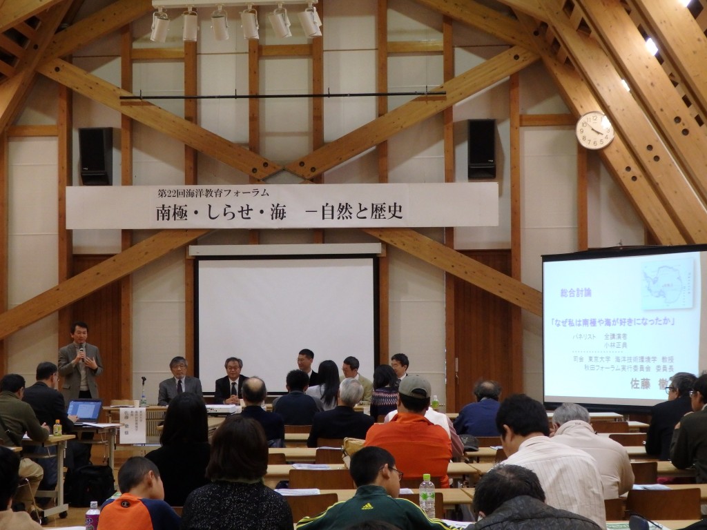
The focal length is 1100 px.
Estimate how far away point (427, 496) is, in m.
4.667
